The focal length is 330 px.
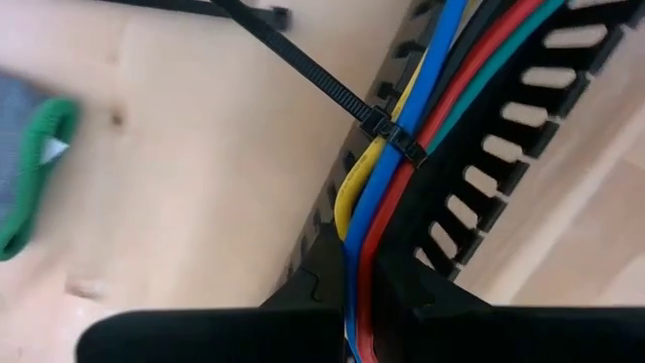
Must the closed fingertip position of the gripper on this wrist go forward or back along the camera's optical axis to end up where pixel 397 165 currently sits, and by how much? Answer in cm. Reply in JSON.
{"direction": "back", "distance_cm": 2.9}

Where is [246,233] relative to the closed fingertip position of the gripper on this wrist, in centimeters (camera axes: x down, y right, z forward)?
(0.4, -4.8, 4.8)

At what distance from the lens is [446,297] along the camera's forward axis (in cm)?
6.1

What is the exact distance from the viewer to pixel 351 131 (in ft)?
0.464

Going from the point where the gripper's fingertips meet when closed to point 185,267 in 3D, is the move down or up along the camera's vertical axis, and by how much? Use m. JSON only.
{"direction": "down", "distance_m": 0.022}

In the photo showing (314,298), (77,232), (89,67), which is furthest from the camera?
(77,232)

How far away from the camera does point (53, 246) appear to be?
0.511ft

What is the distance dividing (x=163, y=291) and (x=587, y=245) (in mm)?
221

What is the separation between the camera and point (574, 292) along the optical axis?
178 mm

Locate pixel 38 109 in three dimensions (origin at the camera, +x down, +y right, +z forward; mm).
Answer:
(-28, -107, 121)

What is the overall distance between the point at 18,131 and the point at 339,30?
0.129m

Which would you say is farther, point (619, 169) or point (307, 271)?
point (619, 169)

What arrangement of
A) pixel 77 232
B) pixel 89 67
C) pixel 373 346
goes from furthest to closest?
1. pixel 77 232
2. pixel 89 67
3. pixel 373 346

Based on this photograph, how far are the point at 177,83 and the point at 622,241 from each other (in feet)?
0.751

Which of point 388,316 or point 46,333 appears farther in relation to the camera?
point 46,333

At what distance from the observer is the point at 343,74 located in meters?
0.134

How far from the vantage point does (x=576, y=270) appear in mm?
173

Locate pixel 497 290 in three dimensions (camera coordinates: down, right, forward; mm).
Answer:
(57, 94, 176)

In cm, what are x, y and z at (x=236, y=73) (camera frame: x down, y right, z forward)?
(-4.6, -3.6, 13.2)

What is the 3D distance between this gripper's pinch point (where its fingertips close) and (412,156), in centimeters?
4.1

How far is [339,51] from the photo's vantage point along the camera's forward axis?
0.430 feet

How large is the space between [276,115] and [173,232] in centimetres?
7.6

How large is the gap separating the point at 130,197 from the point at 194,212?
29 mm

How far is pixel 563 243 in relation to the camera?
0.549 feet

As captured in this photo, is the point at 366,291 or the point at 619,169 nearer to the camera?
the point at 366,291

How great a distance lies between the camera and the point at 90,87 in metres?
0.132
